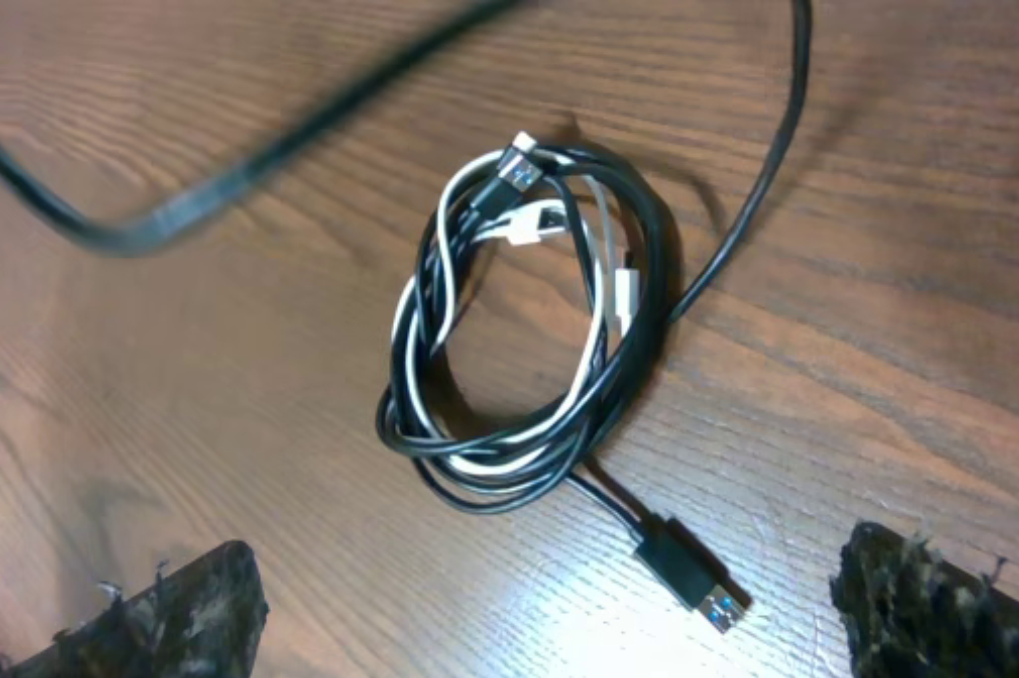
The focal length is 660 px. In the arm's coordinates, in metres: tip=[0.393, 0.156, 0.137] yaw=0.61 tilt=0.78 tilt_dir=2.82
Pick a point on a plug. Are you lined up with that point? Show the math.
Plug: at (695, 576)
Where the gripper would land if it went straight down: (756, 529)
Gap right in the picture ≈ -0.021 m
Gap up in the picture ≈ -0.017 m
Picture right, in the arm's axes = (cos(yaw), sin(yaw)) = (cos(0.61), sin(0.61)) = (0.820, 0.573)
Picture up, in the arm's axes = (-sin(yaw), cos(yaw)) = (-0.573, 0.820)
Move = gap right · picture right + gap up · picture up = -0.021 · (0.820, 0.573) + (-0.017) · (-0.573, 0.820) = (-0.007, -0.026) m
Goal = tip + move = (0.393, 0.156) + (-0.007, -0.026) = (0.386, 0.130) m
Distance to move = √((-0.007)² + (-0.026)²) = 0.027 m
Lined up (within 0.02 m)? 0.027 ≥ 0.02, so no
